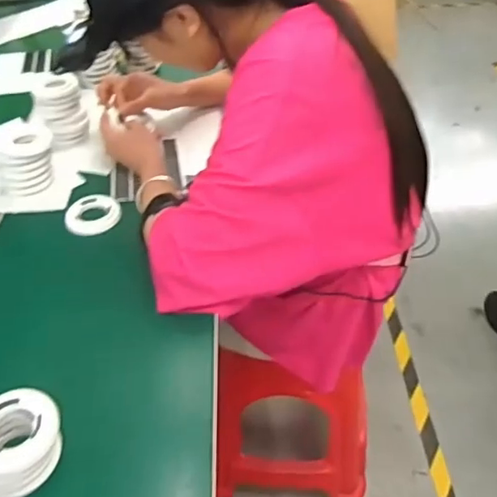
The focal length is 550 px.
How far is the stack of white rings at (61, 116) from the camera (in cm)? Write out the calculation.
Edges: (61, 75), (61, 149)
True size: about 12.0 cm
Apparent size = 149 - 75 = 74 px
Depth = focal length * true size / apparent size = 550 * 12.0 / 74 = 89.2 cm
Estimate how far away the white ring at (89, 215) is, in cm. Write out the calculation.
Edges: (64, 215), (121, 215)
True size: about 8.0 cm
Apparent size = 121 - 64 = 57 px
Depth = focal length * true size / apparent size = 550 * 8.0 / 57 = 77.2 cm
